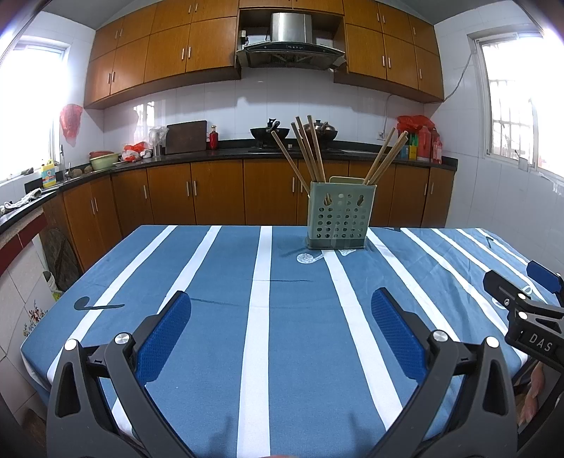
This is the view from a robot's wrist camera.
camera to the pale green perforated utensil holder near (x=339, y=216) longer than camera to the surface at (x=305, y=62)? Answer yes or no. No
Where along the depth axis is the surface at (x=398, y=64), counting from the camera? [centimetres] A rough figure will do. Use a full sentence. Looking through the camera, the surface at (x=398, y=64) is about 135 centimetres away.
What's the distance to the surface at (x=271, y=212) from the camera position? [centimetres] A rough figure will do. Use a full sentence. From the viewpoint of this photo, the surface at (x=271, y=212) is 161 centimetres away.
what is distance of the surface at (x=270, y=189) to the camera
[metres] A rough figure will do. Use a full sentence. Seen from the camera, the surface at (x=270, y=189) lies at a depth of 1.54 metres.
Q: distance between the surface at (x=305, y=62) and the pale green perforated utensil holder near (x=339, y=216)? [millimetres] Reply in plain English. Straight-line distance, the surface at (x=305, y=62) to the pale green perforated utensil holder near (x=339, y=216): 1835 millimetres.
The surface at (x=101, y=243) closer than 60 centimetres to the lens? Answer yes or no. No
